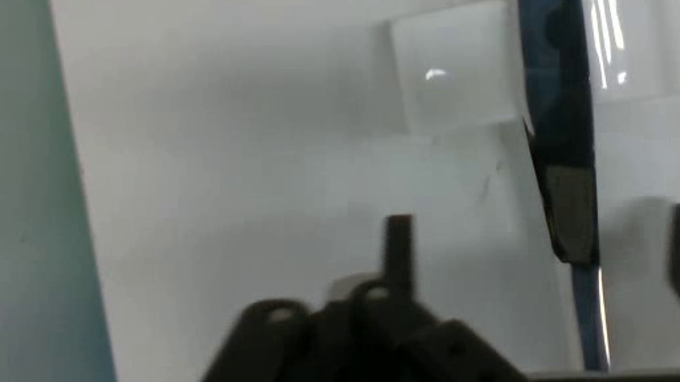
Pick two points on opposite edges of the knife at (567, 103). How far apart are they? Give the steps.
Actual span ≈ 1.5 cm
Endpoints: (528, 107), (591, 101)
Span in pixels = √((591 − 528)² + (107 − 101)²) = 63 px
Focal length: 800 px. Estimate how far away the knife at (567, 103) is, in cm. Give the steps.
Depth = focal length × actual span ÷ span in pixels = 800 × 1.5 ÷ 63 = 19.0 cm
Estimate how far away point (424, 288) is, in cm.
22.8
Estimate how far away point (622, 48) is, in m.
0.19
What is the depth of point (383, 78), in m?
0.22
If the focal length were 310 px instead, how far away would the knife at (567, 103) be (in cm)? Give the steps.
Depth = focal length × actual span ÷ span in pixels = 310 × 1.5 ÷ 63 = 7.4 cm
